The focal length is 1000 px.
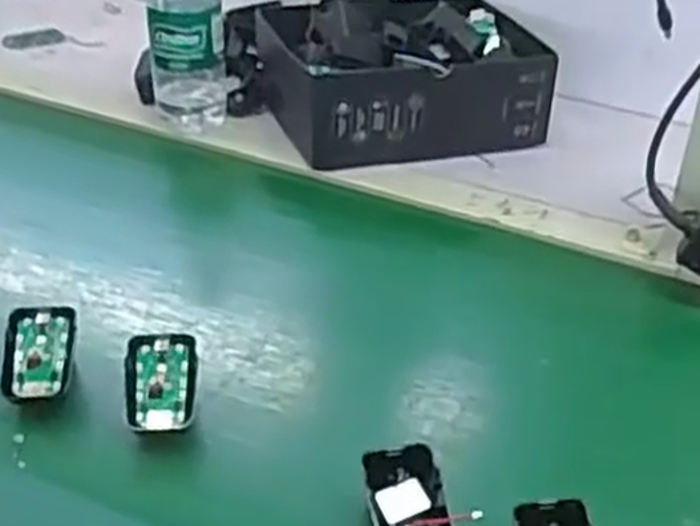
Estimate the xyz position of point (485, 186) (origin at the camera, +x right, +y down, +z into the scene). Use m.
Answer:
(0.122, -0.069, 0.900)

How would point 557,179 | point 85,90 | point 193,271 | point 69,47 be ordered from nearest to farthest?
point 193,271
point 557,179
point 85,90
point 69,47

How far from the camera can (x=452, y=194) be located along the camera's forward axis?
89.4 cm

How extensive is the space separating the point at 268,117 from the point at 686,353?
46.9cm

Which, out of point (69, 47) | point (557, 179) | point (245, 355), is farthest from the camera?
point (69, 47)

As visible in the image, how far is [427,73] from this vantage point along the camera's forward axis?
0.891m

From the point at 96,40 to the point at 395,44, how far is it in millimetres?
377

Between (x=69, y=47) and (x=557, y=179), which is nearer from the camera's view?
(x=557, y=179)

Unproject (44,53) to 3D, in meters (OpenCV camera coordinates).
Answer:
(-0.333, -0.228, 1.125)

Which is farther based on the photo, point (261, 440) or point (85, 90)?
point (85, 90)

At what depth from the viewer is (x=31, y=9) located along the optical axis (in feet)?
4.047

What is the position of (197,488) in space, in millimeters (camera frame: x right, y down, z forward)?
(-93, 137, 605)

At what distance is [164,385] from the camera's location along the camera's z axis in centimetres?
63.3

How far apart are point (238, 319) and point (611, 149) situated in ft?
1.388

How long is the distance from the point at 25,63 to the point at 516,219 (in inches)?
22.66

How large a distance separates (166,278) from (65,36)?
499 millimetres

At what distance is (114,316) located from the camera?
28.88 inches

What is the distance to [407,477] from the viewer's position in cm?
56.9

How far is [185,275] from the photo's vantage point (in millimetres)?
794

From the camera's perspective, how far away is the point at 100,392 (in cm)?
66.7

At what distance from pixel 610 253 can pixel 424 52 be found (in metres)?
0.280

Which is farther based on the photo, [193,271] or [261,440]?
[193,271]

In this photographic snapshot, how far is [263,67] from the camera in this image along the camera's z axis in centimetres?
98.9
